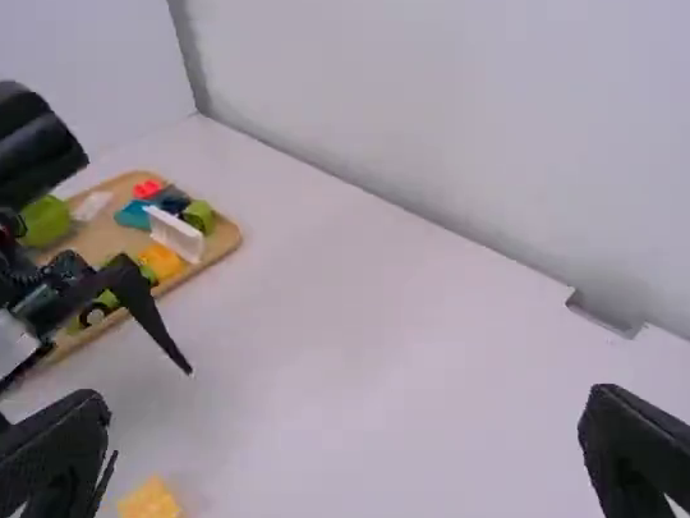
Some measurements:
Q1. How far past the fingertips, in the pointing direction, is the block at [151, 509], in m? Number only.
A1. 0.152

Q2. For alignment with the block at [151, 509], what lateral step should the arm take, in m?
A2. left: 0.133

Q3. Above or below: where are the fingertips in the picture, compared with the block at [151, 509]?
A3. above

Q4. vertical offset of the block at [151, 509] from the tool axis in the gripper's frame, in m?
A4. down: 0.247

